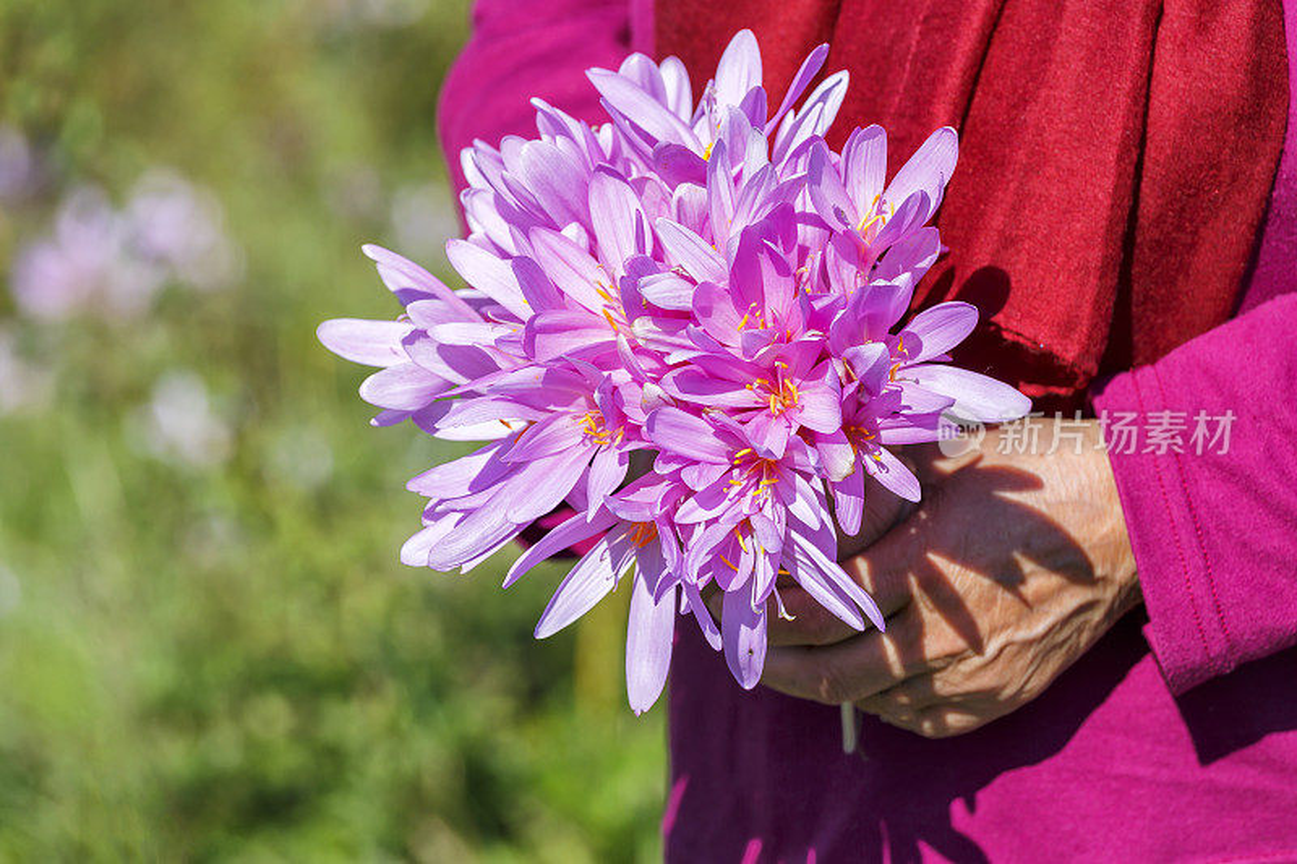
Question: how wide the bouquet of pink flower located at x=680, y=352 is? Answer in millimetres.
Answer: 185

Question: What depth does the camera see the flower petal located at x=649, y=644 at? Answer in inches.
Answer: 20

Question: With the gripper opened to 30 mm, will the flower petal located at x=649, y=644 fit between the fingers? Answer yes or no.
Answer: Yes.

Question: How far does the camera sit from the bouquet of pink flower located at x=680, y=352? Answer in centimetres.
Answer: 46

